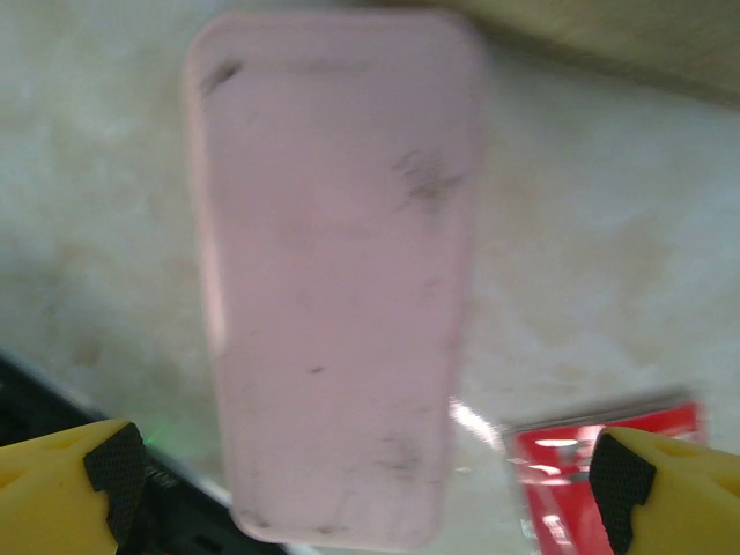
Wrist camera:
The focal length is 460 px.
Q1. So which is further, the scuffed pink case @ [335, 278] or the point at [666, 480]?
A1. Probably the scuffed pink case @ [335, 278].

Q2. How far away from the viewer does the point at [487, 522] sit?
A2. Somewhere near 22.1 cm.

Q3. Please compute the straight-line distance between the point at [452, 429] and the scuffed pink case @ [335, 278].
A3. approx 9.9 cm

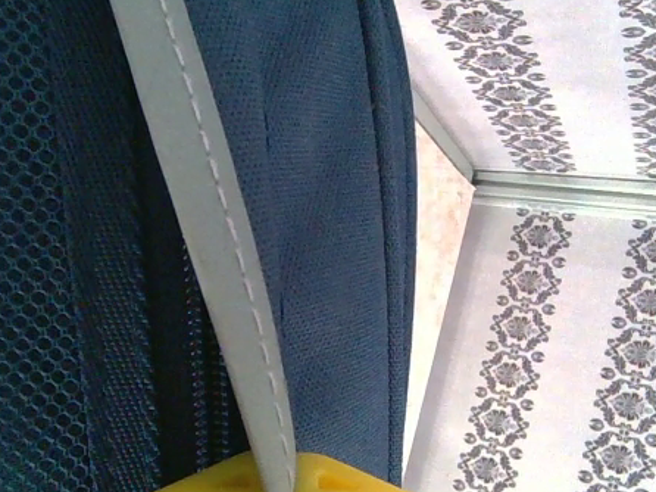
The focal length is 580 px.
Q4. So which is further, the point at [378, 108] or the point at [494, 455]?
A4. Probably the point at [494, 455].

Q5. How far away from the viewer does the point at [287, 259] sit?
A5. Somewhere near 9.8 cm.

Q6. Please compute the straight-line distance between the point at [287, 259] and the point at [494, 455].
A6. approx 70.0 cm

